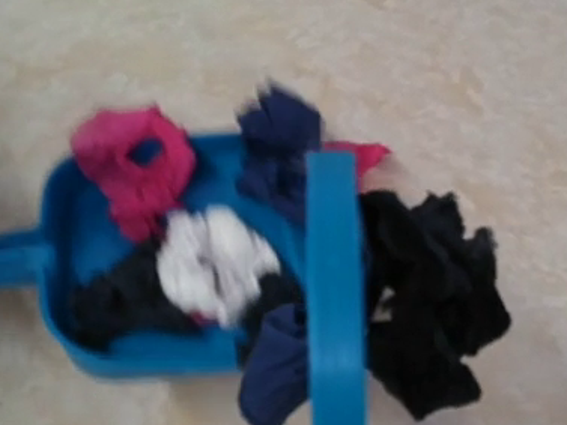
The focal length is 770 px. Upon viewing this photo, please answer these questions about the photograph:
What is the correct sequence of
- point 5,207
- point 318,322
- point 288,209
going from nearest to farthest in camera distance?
point 318,322 < point 288,209 < point 5,207

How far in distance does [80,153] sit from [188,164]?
0.152ft

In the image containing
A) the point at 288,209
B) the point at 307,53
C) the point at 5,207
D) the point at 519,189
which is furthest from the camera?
the point at 307,53

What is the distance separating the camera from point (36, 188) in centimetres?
41.5

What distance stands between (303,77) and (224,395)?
0.228 m

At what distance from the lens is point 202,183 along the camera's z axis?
1.116 feet

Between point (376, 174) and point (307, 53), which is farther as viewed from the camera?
point (307, 53)

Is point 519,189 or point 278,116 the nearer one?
point 278,116

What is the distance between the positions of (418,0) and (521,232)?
0.224 meters

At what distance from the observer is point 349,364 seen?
10.5cm

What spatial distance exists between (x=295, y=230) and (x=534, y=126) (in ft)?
0.739

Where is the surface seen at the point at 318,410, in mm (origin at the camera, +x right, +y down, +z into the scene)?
(5, 28, 105)

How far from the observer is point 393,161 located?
444 millimetres

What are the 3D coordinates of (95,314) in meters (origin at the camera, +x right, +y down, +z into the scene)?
(-0.070, 0.038, 0.281)

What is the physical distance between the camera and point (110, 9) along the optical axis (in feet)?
1.727

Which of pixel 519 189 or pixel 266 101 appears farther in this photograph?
pixel 519 189

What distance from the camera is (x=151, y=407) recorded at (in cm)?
33.5

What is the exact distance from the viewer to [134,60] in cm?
49.0

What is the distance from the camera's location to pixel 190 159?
330mm

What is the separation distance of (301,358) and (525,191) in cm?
29.5

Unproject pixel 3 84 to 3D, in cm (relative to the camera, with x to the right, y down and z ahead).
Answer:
(-17.7, -8.0, 46.9)

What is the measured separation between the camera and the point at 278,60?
1.636 ft

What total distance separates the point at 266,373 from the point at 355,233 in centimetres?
8.1
